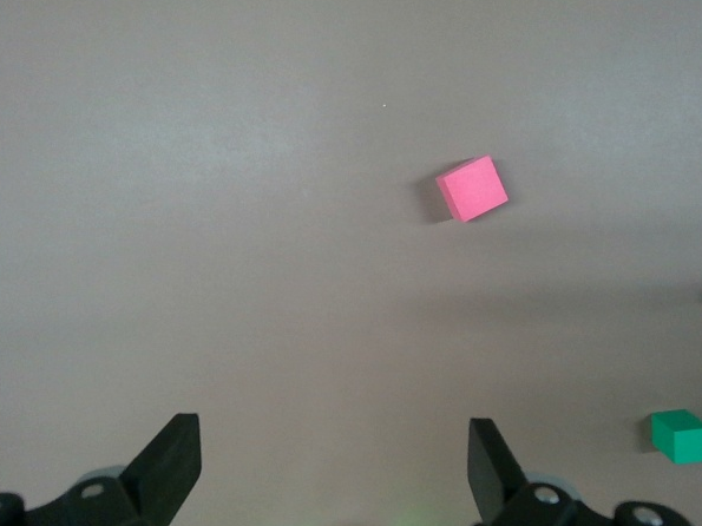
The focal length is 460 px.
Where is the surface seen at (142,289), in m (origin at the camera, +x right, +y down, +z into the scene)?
(-0.284, 0.036, 0.629)

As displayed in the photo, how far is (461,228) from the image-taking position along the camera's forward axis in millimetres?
600

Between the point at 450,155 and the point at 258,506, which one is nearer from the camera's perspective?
the point at 450,155

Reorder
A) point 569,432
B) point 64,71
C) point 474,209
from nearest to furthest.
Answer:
point 474,209 → point 64,71 → point 569,432

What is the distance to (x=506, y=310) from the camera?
0.618 metres

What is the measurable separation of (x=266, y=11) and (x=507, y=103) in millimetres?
319

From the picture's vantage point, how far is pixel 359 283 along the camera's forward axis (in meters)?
0.618

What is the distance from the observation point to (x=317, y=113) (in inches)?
22.85

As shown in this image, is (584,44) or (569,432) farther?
(569,432)

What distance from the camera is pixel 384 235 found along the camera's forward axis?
1.986ft

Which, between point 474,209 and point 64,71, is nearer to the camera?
point 474,209

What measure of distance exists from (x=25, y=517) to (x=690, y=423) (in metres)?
0.757

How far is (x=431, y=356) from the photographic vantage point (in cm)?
63.3

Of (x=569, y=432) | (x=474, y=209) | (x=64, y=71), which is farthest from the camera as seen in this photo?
(x=569, y=432)

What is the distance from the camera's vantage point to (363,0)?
21.86 inches

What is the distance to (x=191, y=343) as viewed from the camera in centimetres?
64.1

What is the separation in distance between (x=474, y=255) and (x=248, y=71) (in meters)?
0.373

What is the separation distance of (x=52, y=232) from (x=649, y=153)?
79.1 centimetres

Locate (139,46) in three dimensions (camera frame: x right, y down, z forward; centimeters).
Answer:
(-26.1, -26.8, 57.3)

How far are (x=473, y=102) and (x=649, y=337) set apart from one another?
1.331 ft

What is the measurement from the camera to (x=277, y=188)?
0.598 metres

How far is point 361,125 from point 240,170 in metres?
0.166

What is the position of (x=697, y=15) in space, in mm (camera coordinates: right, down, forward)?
(421, -300, 545)
